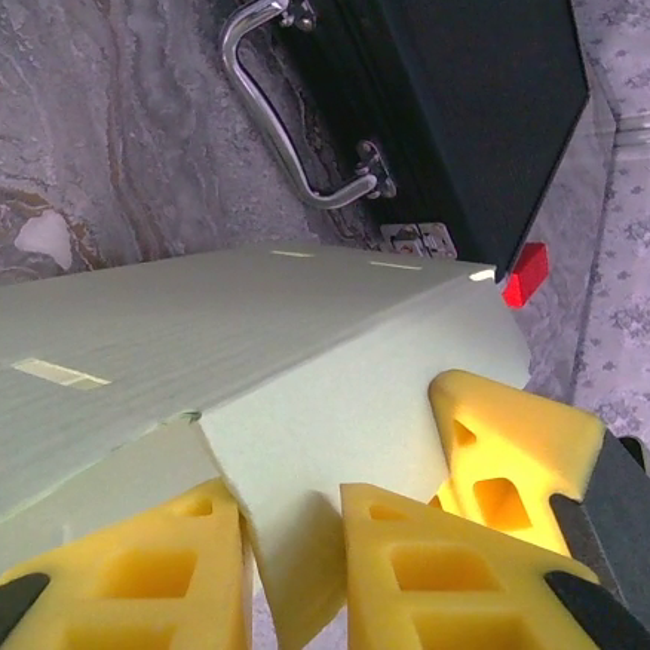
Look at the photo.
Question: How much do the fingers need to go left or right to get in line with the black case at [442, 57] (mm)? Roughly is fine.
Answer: right: 71 millimetres

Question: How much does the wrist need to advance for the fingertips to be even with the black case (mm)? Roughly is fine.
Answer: approximately 224 millimetres

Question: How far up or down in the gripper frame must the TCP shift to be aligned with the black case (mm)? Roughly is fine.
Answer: up: 55 millimetres

